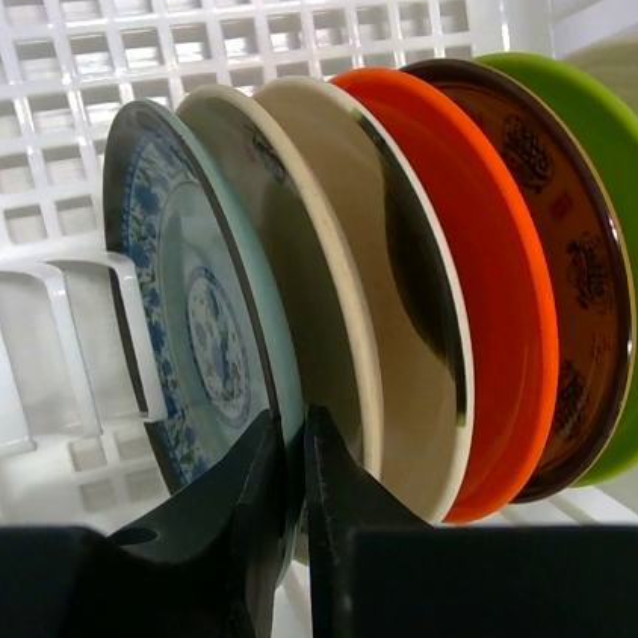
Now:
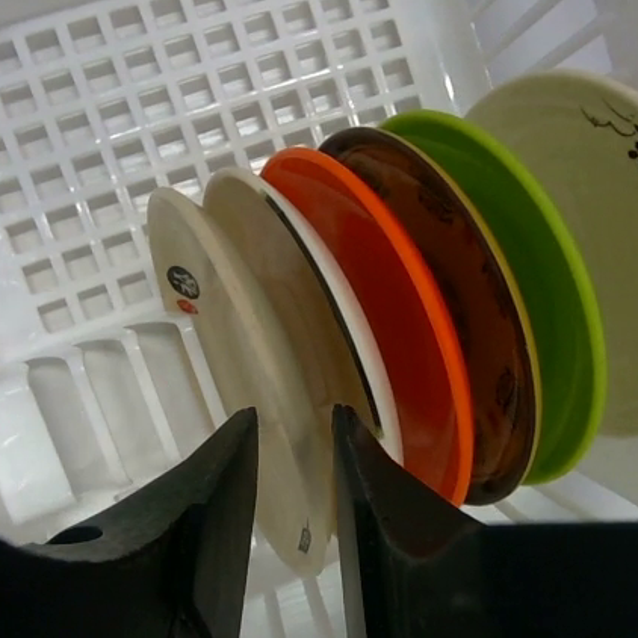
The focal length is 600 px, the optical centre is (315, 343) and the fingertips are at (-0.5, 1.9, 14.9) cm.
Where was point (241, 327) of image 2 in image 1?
[326, 272]
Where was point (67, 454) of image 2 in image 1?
[22, 390]
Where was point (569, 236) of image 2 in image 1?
out of view
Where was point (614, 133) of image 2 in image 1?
out of view
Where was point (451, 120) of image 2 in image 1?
[565, 69]
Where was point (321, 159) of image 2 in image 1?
[417, 86]
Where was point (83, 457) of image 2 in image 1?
[33, 394]
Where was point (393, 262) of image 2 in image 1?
[504, 223]
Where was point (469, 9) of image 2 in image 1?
out of view
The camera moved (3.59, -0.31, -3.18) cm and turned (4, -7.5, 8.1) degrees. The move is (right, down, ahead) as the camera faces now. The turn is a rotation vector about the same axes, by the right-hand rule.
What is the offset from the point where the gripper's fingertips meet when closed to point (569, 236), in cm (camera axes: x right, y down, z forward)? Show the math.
Same point in image 1: out of view, so can't triangulate
Estimated depth ≈ 16.6 cm
Right of the camera = (x − centre x) × depth ÷ focal length = (569 − 315) × 16.6 ÷ 600 = 7.0 cm
Down from the camera = (y − centre y) × depth ÷ focal length = (236 − 343) × 16.6 ÷ 600 = -3.0 cm
Offset = (right, down, depth) − fingertips = (7.0, -3.0, 16.6) − (-0.5, 1.9, 14.9) = (7.5, -4.9, 1.7) cm
Between the fingers? no
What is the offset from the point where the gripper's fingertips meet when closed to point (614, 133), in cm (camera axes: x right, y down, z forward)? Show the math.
Same point in image 1: out of view, so can't triangulate
Estimated depth ≈ 20.6 cm
Right of the camera ≈ 10.4 cm
Down from the camera ≈ -7.3 cm
Offset = (right, down, depth) − fingertips = (10.4, -7.3, 20.6) − (-0.5, 1.9, 14.9) = (10.9, -9.2, 5.7) cm
Between the fingers? no
